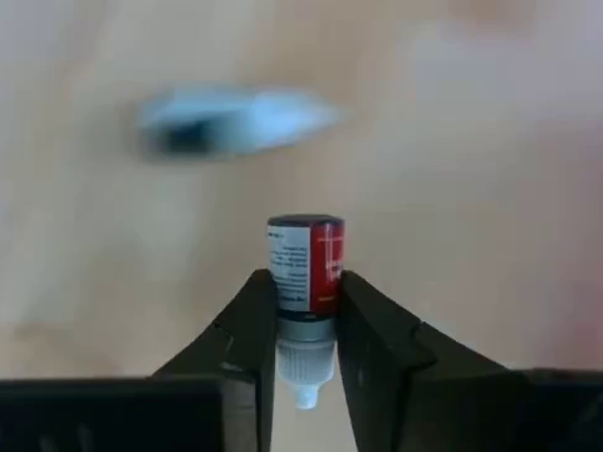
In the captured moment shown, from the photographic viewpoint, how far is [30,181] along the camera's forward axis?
116 millimetres

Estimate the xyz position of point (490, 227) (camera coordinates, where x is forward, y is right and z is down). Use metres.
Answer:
(0.139, 0.062, 0.001)

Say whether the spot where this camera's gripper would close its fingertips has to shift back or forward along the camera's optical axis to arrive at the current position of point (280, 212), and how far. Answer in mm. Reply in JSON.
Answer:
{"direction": "forward", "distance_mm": 18}

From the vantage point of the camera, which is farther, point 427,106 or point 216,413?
point 427,106

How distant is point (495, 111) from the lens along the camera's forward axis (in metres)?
0.138

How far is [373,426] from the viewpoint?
7.4cm

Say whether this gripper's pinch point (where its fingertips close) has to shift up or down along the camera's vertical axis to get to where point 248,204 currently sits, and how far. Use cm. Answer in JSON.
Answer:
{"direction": "up", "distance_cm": 2.5}

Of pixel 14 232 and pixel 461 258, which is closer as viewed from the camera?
pixel 14 232

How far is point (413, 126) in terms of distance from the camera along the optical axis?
0.438 feet

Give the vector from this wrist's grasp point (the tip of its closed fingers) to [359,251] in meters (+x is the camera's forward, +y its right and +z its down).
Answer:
(0.023, 0.015, -0.010)

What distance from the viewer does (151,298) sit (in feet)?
0.403

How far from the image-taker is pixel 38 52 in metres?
0.116

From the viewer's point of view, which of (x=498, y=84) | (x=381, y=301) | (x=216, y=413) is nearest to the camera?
(x=216, y=413)

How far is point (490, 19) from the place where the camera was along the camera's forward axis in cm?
13.6

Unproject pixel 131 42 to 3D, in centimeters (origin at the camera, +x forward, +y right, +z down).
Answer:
(12.0, -5.2, -5.6)

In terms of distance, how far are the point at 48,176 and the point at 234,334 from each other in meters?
0.087

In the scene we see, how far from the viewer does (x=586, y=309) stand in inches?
5.69

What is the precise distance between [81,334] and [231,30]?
10.4 centimetres

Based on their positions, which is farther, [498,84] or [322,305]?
[498,84]

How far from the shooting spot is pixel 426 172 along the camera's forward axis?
0.135m

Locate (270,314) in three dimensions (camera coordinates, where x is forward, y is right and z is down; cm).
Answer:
(8.0, -0.6, 1.7)

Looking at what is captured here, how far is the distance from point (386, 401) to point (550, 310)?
0.334 feet

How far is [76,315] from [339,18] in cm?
12.3

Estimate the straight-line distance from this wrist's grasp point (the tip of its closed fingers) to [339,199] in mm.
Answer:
35

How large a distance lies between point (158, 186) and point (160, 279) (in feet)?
0.093

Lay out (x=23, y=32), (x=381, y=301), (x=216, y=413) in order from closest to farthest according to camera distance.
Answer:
(x=216, y=413) < (x=381, y=301) < (x=23, y=32)

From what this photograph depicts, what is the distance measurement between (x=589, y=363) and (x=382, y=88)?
11.7 cm
